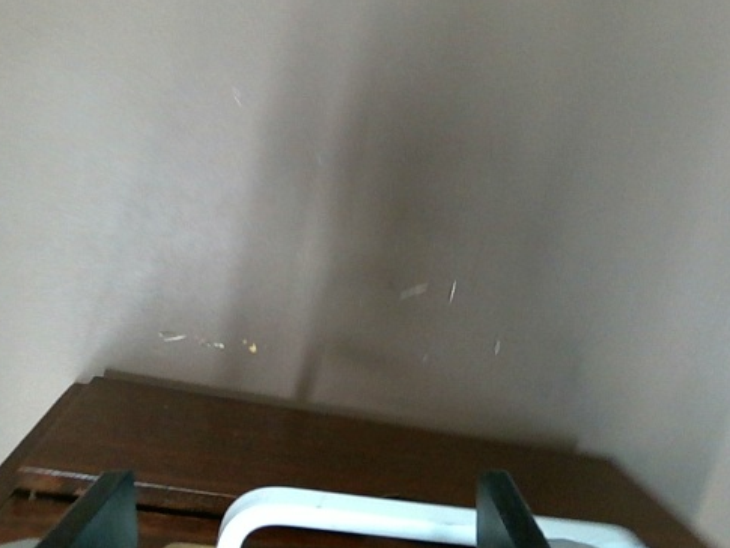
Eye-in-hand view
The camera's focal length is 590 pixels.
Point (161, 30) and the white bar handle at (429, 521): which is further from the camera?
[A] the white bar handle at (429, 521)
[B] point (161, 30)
[B] point (161, 30)
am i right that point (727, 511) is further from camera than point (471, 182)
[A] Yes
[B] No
[A] Yes
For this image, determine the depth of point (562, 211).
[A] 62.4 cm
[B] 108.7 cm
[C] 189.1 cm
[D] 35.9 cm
[D] 35.9 cm
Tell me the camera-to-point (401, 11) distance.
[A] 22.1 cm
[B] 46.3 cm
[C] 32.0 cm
[C] 32.0 cm
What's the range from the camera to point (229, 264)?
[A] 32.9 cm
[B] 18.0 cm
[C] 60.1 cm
[A] 32.9 cm
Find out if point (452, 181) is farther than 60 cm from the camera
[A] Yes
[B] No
[B] No
